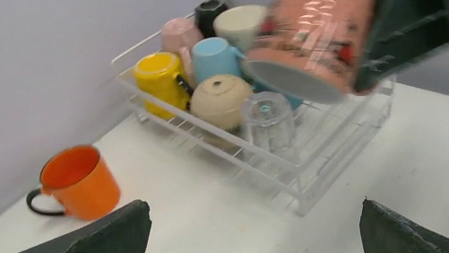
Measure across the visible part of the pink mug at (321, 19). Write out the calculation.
Real span ≈ 6.3 cm
Edges: (269, 5), (367, 31)
Span in pixels = √((367 - 269)² + (31 - 5)²) = 101 px
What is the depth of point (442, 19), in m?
0.236
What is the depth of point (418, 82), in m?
0.675
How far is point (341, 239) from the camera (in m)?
0.464
